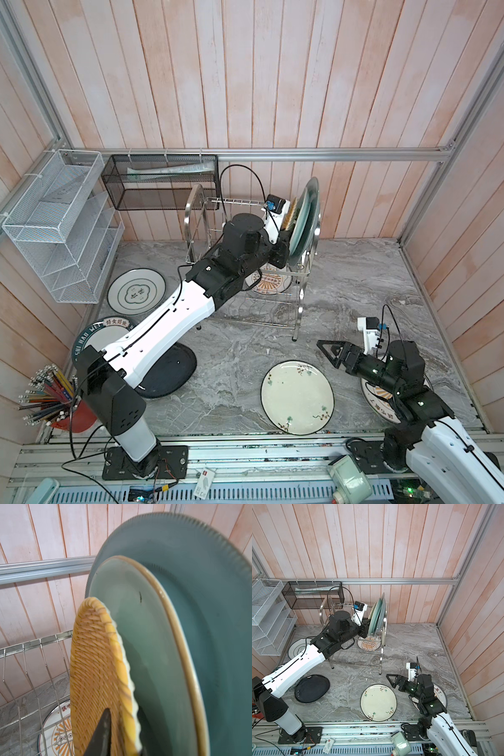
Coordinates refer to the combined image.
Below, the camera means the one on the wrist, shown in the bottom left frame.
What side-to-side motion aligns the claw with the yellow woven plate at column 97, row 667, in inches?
It's 0.9 in left.
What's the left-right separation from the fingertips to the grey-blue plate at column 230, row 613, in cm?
Best guess: 5.0 cm right.
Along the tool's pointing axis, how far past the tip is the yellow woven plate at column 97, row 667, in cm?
I'd say 4.5 cm.
